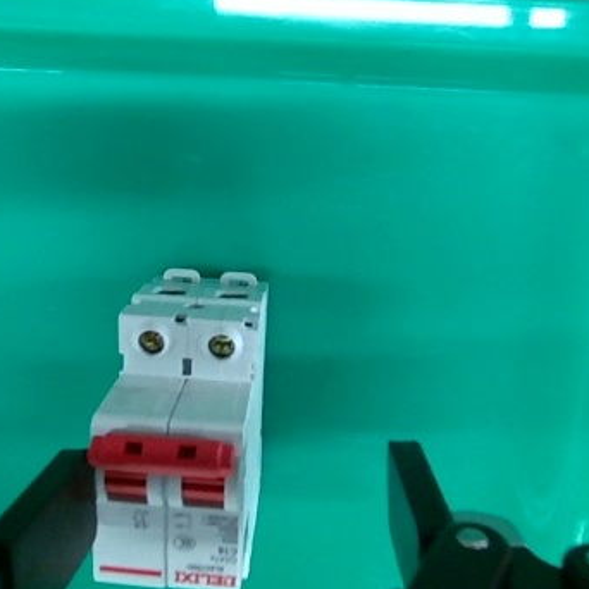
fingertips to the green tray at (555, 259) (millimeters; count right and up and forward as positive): (+97, +43, +49)
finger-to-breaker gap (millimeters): 21
